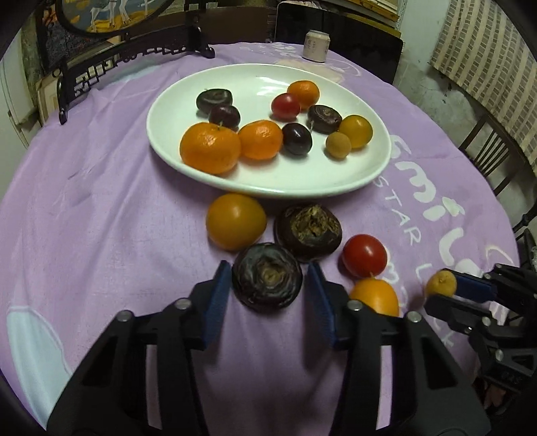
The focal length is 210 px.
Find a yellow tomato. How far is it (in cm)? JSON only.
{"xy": [236, 220], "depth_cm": 11.3}
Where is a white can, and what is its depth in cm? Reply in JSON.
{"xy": [315, 44], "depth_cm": 38.4}
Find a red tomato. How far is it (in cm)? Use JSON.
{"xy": [364, 256], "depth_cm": 11.6}
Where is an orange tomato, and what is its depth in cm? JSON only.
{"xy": [375, 297], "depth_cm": 9.7}
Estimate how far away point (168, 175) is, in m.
0.159
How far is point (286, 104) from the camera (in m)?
0.196
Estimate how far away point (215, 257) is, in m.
0.129
